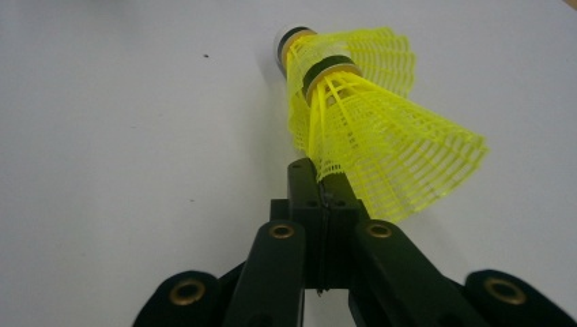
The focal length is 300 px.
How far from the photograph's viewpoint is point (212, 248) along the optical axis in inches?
4.73

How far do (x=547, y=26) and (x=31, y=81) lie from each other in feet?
1.320

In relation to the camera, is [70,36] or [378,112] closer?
[378,112]

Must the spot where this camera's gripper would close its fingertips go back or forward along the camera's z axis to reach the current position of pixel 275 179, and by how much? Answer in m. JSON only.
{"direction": "forward", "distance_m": 0.030}

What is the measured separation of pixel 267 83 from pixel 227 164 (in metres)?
0.059

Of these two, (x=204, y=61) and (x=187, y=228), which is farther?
(x=204, y=61)

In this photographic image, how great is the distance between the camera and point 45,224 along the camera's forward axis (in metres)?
0.114

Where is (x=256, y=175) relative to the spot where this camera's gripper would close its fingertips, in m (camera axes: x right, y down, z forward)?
(-0.024, -0.001, 0.029)

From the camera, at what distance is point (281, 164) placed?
0.147 metres

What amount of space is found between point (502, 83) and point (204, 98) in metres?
0.213

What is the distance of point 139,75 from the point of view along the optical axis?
0.526 feet

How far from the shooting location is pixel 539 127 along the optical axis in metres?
0.197

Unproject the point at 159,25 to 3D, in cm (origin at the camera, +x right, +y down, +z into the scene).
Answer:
(-8.0, -8.6, 18.4)

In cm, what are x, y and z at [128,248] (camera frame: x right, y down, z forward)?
(-6.2, 3.3, 11.5)

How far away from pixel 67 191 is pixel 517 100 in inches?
10.85

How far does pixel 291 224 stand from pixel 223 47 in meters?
0.149

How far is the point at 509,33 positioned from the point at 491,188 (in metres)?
0.179

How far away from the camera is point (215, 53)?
7.06 inches

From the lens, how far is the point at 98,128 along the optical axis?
13.9cm

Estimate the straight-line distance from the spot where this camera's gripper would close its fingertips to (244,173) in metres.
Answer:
0.041

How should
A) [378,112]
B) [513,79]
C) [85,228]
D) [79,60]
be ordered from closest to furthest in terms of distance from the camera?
1. [378,112]
2. [85,228]
3. [79,60]
4. [513,79]

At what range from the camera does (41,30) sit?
16.4 cm

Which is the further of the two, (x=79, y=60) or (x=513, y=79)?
(x=513, y=79)

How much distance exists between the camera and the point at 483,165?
17.0cm

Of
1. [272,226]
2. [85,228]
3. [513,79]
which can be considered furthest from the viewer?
[513,79]

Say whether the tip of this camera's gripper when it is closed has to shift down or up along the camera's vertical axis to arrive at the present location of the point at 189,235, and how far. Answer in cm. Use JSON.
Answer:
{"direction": "down", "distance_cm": 2.3}

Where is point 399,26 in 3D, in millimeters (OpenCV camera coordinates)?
(88, -108, 232)
